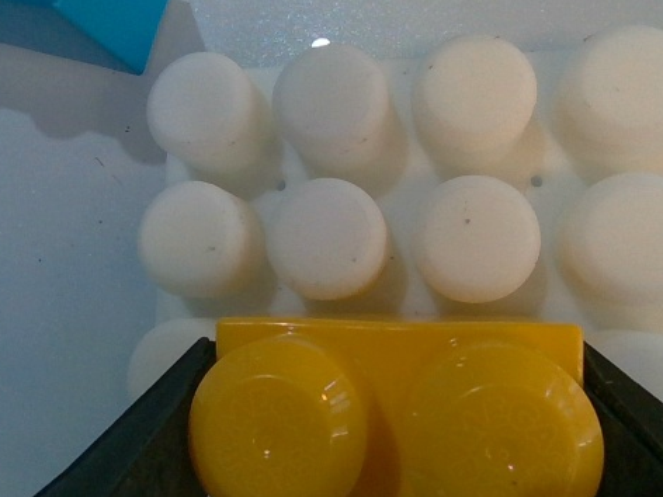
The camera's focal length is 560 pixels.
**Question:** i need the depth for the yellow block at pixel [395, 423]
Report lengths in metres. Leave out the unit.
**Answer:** 0.08

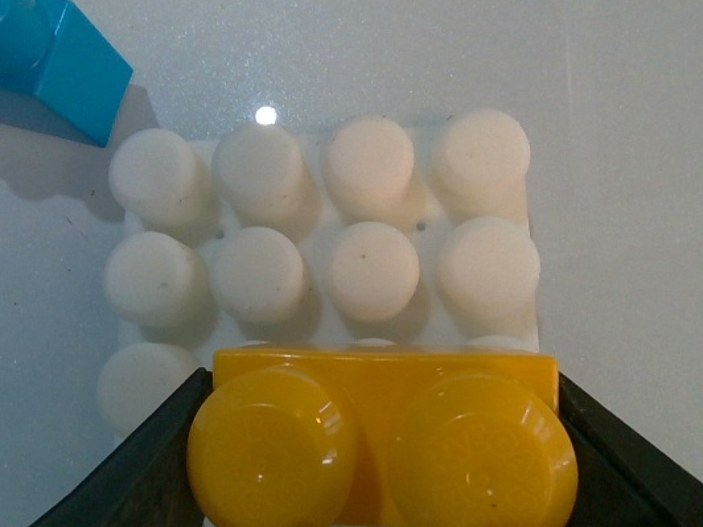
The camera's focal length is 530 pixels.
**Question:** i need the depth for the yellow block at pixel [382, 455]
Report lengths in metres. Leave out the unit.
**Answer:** 0.08

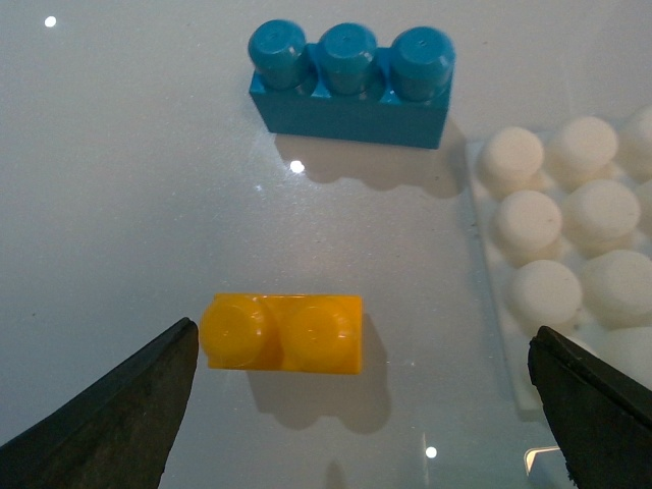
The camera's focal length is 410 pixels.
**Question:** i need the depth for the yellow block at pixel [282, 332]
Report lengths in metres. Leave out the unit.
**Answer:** 0.15

